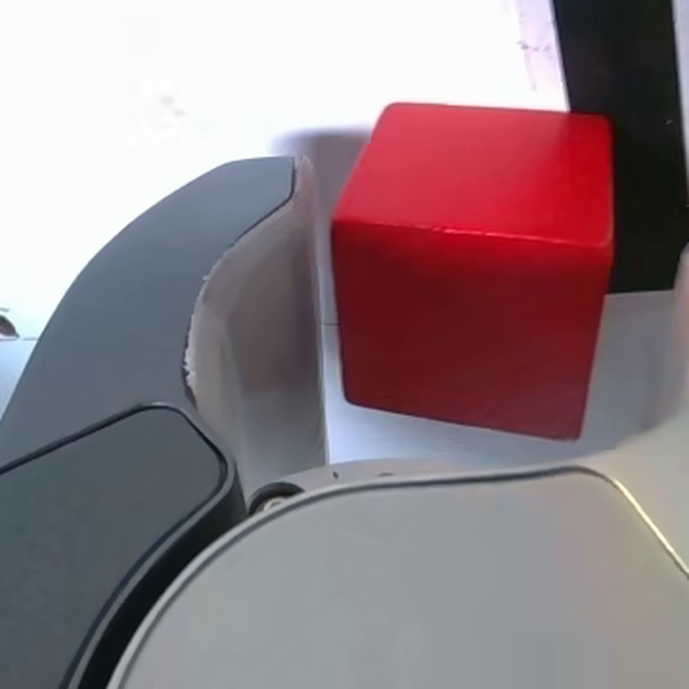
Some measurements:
**Does the width of the red cube at 471,268 exceed 20 millimetres?
a) No
b) Yes**
b)

**What's the camera's distance to the red cube at 471,268?
a) 110 millimetres
b) 165 millimetres
c) 246 millimetres
d) 74 millimetres**
a)

